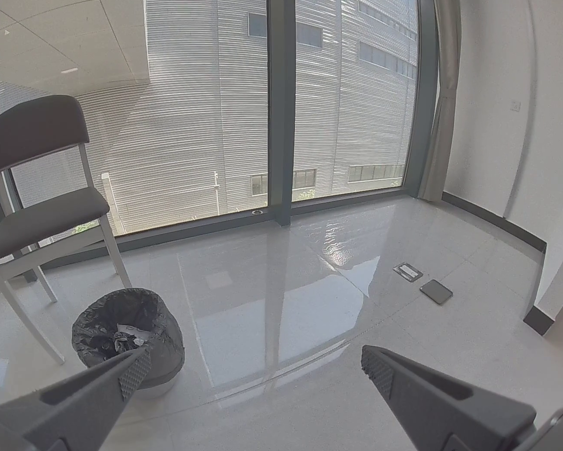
- which is deeper the spot at pixel (x=267, y=331) or the spot at pixel (x=379, y=96)
= spot at pixel (x=379, y=96)
- which is deeper the spot at pixel (x=328, y=120) or the spot at pixel (x=133, y=245)
= spot at pixel (x=328, y=120)
- which is deeper the spot at pixel (x=404, y=137) or the spot at pixel (x=375, y=269)
= spot at pixel (x=404, y=137)
